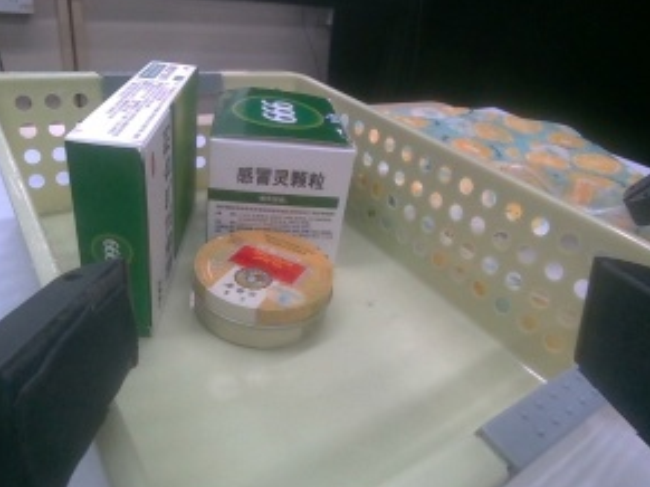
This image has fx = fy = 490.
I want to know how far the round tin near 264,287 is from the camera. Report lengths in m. 0.231
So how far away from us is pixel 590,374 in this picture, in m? 0.097
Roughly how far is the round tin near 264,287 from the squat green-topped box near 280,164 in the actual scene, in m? 0.067
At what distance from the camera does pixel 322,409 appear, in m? 0.206
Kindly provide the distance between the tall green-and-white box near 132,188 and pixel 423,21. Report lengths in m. 1.389
